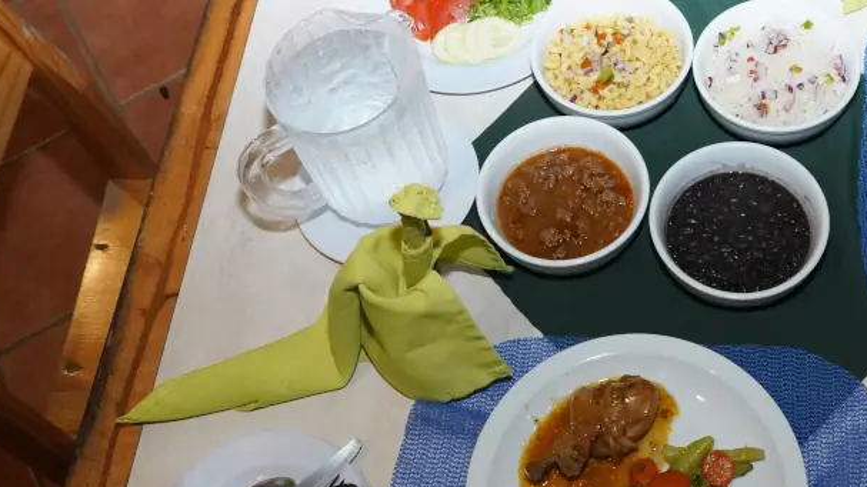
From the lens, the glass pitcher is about 93.5 cm away.
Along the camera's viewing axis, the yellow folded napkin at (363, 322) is 89.7 cm out.
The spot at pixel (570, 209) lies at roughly 96.2 cm from the camera.
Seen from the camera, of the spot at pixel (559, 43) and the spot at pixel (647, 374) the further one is the spot at pixel (559, 43).
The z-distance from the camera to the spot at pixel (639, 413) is 86.1 cm.
